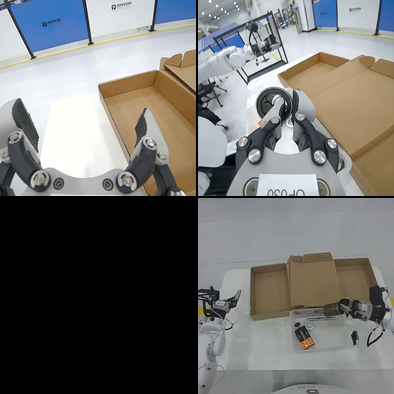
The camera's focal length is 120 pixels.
the cardboard box at pixel (162, 118) observed depth = 36.1 centimeters.
farther of the point at (9, 50) and the point at (154, 56) = The point at (9, 50).
range to the point at (160, 54) = 195.0 centimeters.
measured depth of the point at (171, 105) = 39.6 centimeters.
the point at (141, 90) z distance from camera = 45.1 centimeters.
the point at (118, 100) distance from lens = 42.1 centimeters.
estimated depth of the point at (76, 64) = 206.5 centimeters.
direct distance the cardboard box at pixel (162, 118)–the point at (171, 105) = 6.9 centimeters.
